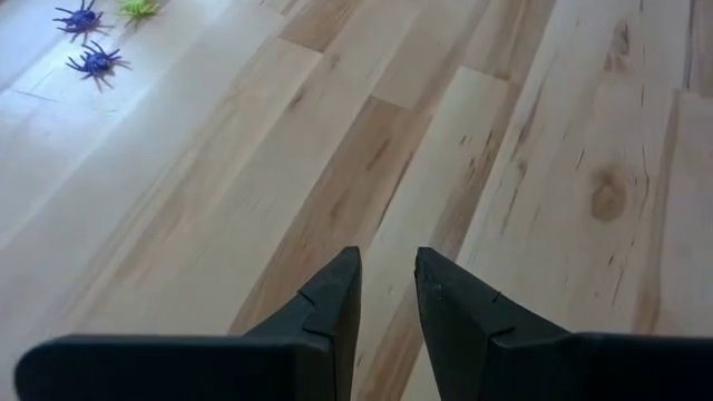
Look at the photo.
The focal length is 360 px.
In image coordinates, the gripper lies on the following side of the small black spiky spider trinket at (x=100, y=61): right.
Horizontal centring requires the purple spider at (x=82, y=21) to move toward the right.
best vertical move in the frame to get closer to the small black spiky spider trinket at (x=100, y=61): up
